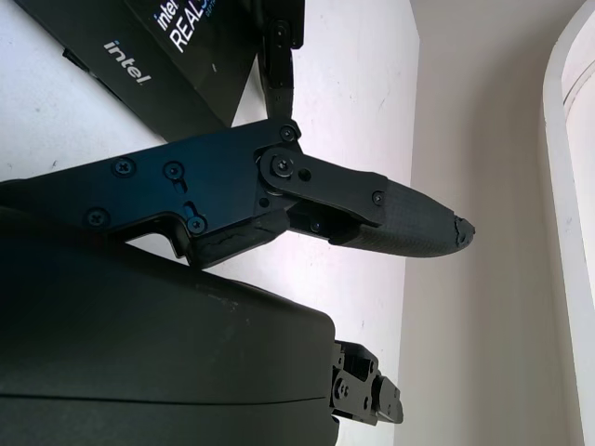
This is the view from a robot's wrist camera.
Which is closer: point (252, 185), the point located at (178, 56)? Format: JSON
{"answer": "point (252, 185)"}
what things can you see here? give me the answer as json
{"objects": ["black robotic gripper", "black intel realsense box", "white table", "curved white object"]}
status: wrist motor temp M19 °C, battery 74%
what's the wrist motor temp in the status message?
the wrist motor temp is M19 °C.
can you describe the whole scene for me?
black mechanical fingers with visible screws and joints stretch over a white surface. a black package with intel branding sits near the top left, and there's a plain greyish area with a curved white edge on the right.
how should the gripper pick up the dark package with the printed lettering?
grip it gently by its edges so the cardboard doesn't get crushed or scratched.
